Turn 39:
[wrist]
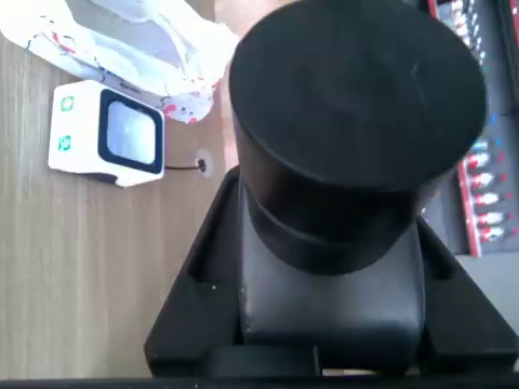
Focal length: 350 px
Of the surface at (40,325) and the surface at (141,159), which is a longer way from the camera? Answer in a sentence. The surface at (141,159) is deeper.
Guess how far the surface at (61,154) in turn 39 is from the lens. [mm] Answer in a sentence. The camera is 370 millimetres from the surface at (61,154) in turn 39.
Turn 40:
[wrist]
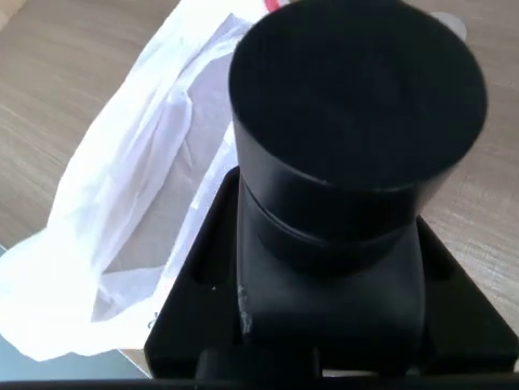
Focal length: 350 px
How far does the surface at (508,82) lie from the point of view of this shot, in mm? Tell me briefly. 278 millimetres.
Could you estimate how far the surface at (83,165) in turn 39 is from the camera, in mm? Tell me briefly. About 369 millimetres.
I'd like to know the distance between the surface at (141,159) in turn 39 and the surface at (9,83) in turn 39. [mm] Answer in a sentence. I get 141 millimetres.
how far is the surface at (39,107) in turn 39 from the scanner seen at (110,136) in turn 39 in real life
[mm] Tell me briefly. Estimated: 77 millimetres.
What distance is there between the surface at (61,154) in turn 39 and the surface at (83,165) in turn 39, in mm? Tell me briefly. Roughly 27 millimetres in a straight line.
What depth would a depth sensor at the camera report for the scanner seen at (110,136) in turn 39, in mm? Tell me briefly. 377 millimetres from the camera.
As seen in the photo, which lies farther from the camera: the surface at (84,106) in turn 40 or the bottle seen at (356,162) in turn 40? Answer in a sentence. The more distant is the surface at (84,106) in turn 40.
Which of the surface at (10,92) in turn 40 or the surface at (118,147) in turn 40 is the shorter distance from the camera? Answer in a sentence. The surface at (118,147) in turn 40 is nearer.
